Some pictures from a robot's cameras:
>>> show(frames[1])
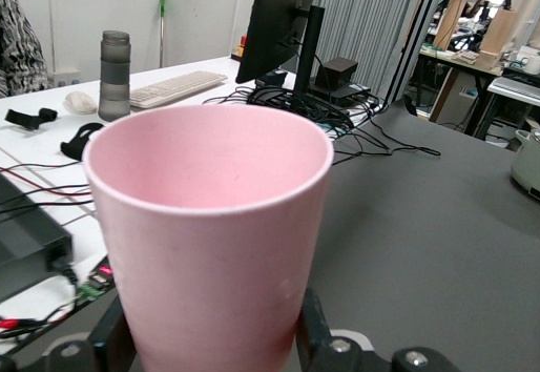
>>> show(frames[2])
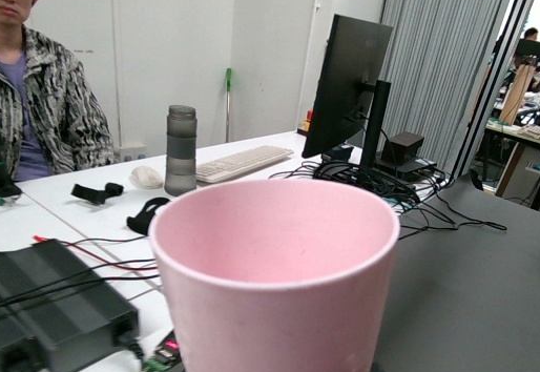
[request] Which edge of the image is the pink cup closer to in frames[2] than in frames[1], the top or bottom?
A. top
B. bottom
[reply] B
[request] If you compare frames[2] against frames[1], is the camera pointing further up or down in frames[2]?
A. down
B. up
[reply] B
